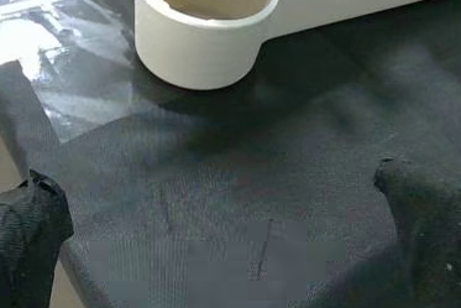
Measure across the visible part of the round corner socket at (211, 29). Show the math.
True span ≈ 5.5 cm
Opposite edges: (135, 9), (261, 43)
Span in pixels = √((261 − 135)² + (43 − 9)²) = 131 px
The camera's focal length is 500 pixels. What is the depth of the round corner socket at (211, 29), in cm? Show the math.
Distance = focal length × true span / span in pixels = 500 × 5.5 / 131 = 21.0 cm
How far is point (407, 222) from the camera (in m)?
0.095
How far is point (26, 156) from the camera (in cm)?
19.8
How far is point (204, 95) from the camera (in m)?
0.230
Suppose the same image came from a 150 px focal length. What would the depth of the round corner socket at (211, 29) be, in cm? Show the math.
Distance = focal length × true span / span in pixels = 150 × 5.5 / 131 = 6.3 cm
